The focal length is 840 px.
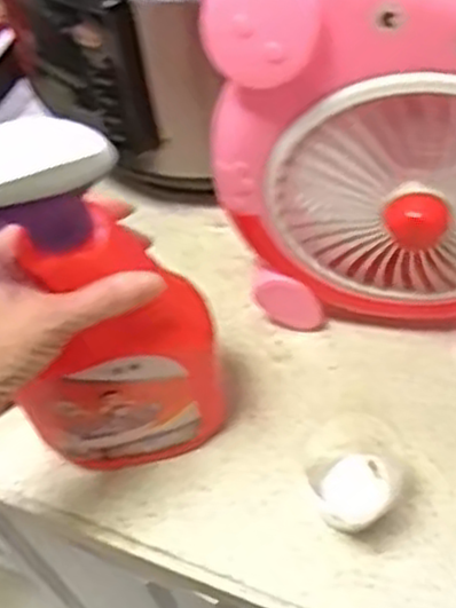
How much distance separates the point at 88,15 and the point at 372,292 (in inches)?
10.24

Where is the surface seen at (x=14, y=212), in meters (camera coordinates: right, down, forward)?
(-0.092, -0.040, 0.379)

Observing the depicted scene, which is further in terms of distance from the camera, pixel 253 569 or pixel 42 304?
pixel 253 569

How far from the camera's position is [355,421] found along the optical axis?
56.8cm

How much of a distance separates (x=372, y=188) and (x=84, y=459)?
262 mm

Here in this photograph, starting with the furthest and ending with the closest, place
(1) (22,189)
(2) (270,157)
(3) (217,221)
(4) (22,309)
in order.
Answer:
(3) (217,221), (2) (270,157), (4) (22,309), (1) (22,189)

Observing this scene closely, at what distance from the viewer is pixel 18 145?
377 millimetres

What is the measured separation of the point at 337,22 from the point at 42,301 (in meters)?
0.199

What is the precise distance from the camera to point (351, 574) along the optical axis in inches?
20.99

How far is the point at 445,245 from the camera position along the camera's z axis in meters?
0.541

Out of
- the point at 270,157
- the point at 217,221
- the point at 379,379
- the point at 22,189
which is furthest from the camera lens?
the point at 217,221

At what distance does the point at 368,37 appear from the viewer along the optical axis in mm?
426

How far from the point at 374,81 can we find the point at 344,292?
192 millimetres

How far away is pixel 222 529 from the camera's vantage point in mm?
554

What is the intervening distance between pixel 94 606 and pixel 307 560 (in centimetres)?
79.6

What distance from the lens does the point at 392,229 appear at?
50.8 centimetres

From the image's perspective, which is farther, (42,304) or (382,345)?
(382,345)

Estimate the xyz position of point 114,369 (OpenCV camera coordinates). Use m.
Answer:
(-0.064, 0.038, 0.486)

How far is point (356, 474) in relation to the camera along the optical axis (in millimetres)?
546

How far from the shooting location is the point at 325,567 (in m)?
0.538

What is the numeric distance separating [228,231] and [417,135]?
0.764 feet

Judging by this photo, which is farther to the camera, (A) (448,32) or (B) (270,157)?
(B) (270,157)

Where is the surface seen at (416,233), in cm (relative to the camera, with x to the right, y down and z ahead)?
(11.4, -4.3, 50.3)
